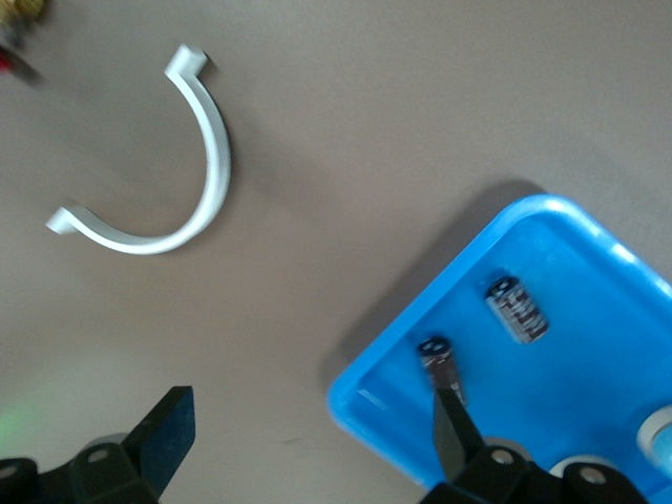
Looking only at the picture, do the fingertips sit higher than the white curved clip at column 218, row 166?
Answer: no
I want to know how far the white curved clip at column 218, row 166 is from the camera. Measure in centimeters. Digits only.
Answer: 31.0
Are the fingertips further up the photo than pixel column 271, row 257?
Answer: no
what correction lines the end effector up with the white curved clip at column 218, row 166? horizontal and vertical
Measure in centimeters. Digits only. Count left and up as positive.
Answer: (+8.2, +11.8)
